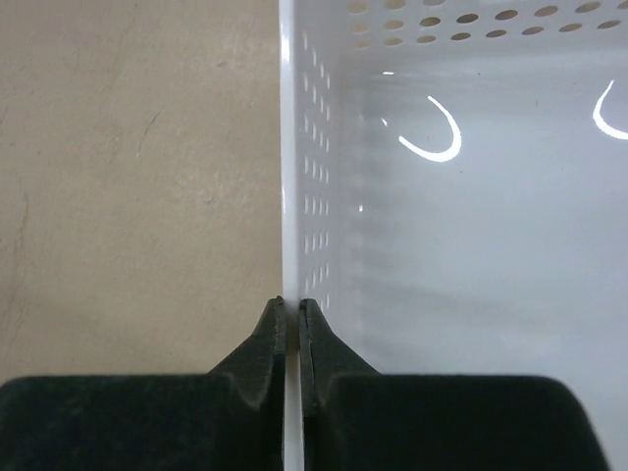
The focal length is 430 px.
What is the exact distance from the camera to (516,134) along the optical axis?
0.202 meters

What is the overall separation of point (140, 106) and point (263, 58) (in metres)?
0.079

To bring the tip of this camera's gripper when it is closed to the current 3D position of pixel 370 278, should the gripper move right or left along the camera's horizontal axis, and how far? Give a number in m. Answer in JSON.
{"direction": "right", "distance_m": 0.036}

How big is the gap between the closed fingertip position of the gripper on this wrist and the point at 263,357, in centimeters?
5.6

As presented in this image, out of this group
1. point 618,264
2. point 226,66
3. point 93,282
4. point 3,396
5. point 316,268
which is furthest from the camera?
point 93,282

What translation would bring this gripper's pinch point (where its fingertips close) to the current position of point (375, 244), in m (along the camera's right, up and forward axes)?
(0.038, 0.023, 0.073)

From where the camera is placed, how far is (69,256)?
263 millimetres

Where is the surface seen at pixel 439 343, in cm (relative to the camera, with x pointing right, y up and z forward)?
(6.3, -5.5, 21.7)

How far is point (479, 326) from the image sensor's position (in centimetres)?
21.2

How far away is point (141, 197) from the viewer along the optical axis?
252 mm

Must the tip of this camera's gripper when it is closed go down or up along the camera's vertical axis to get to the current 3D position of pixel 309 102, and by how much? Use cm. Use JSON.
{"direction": "up", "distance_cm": 7.7}

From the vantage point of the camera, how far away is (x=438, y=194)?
0.212 metres

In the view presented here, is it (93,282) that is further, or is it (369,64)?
(93,282)

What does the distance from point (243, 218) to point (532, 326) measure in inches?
6.20

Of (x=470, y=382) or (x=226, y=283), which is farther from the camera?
(x=226, y=283)

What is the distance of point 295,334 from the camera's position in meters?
0.109

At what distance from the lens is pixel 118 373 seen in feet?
0.852

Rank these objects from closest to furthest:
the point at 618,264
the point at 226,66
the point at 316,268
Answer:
the point at 316,268 → the point at 618,264 → the point at 226,66

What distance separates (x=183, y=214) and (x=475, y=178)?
0.159 meters

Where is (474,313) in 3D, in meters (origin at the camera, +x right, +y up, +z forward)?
(0.079, -0.039, 0.213)

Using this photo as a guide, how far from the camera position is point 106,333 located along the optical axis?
0.260 m

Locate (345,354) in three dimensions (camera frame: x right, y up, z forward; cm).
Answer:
(0.7, -2.6, 9.4)

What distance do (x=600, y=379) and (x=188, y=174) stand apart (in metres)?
0.236

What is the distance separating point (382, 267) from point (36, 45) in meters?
0.254

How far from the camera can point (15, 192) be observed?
0.270 metres

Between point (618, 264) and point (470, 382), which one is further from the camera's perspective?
point (618, 264)

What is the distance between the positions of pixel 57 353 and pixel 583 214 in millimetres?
311
